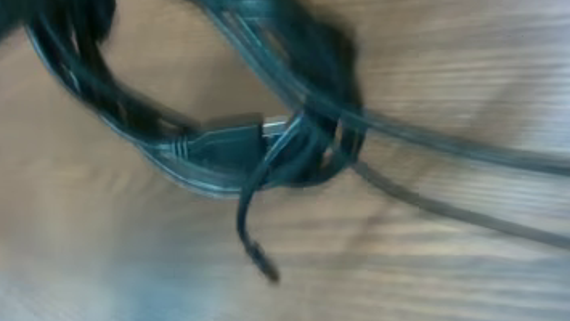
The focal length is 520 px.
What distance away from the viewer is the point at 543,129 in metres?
0.242

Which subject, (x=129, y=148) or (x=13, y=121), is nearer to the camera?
(x=129, y=148)

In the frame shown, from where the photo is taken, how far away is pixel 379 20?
0.971 feet

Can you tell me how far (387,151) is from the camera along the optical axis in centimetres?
29.5

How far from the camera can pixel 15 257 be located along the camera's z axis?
0.665 metres

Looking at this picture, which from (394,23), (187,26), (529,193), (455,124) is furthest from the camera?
(187,26)

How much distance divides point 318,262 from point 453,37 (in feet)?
0.506

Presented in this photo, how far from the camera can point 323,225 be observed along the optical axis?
32.7 cm

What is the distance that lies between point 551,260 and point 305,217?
5.67 inches

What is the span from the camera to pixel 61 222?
566 millimetres

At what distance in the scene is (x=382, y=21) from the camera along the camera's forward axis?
0.294 m

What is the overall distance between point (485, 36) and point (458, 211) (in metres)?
0.087

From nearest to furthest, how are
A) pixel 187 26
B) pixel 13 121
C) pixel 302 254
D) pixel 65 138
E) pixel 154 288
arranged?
pixel 302 254 < pixel 187 26 < pixel 154 288 < pixel 65 138 < pixel 13 121

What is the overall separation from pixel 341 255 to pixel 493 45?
0.145 meters

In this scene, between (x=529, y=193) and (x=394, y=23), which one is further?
(x=394, y=23)

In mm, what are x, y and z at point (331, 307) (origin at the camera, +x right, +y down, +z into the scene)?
(29, 92, 325)

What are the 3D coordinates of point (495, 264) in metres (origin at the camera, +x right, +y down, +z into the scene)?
(0.103, 0.051, 0.258)

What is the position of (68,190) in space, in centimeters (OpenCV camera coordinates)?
(-23.5, 3.2, 55.3)

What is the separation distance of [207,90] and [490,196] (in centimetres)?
22.0

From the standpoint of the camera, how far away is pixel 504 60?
0.828 ft

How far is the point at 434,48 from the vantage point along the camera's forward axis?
275 millimetres

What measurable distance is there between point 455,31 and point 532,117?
2.28 inches
